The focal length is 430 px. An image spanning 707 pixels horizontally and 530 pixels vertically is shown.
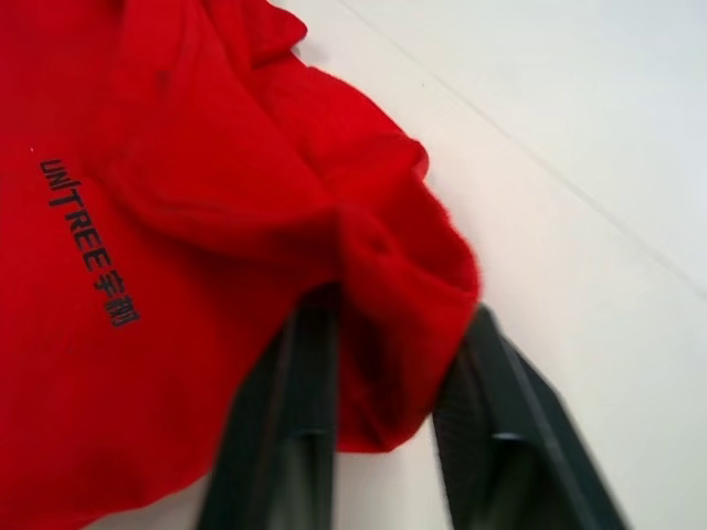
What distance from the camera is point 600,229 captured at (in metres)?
0.167

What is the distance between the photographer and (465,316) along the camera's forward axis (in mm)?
69

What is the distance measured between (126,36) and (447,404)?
18.2cm

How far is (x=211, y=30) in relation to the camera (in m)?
0.177

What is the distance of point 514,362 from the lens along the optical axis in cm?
6.6

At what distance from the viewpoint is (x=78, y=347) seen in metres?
0.119

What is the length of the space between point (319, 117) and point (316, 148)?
1.8 centimetres

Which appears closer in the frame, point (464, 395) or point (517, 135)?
point (464, 395)

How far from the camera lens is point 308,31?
21.9 centimetres

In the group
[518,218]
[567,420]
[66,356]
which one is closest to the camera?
[567,420]

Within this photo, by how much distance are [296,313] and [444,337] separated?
0.95 inches

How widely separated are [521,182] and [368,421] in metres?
0.130

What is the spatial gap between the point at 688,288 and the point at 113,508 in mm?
193

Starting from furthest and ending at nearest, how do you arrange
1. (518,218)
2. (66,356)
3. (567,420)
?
(518,218), (66,356), (567,420)

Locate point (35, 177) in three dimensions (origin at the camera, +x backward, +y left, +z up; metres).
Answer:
(-0.144, 0.107, 0.030)

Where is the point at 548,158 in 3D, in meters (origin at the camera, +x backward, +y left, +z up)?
(-0.186, -0.084, 0.046)

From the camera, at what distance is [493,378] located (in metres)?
0.064

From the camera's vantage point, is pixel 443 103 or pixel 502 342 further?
pixel 443 103

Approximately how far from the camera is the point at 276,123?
159 millimetres

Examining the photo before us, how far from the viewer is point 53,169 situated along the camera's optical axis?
5.75 inches

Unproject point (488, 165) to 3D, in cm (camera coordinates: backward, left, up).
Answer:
(-18.0, -5.6, 4.2)

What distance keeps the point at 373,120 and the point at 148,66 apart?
87 millimetres

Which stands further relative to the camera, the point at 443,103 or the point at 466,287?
the point at 443,103
